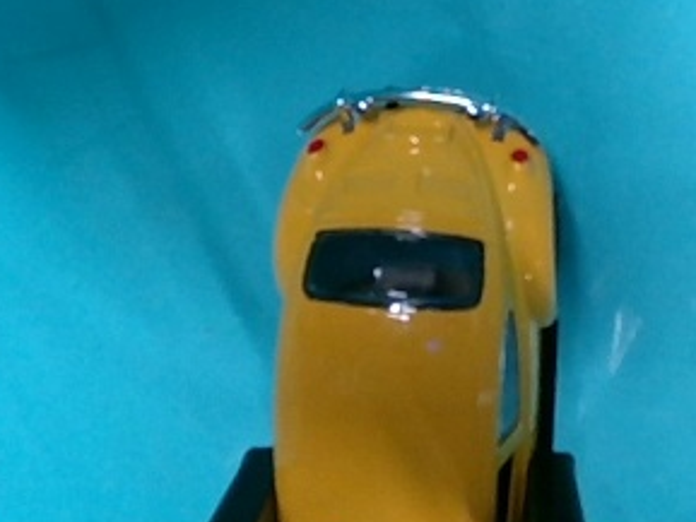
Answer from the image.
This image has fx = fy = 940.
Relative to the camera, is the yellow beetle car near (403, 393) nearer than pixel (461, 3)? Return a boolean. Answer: true
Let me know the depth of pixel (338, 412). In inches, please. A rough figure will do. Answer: 6 inches
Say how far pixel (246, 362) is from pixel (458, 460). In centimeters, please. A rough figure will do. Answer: 8 centimeters
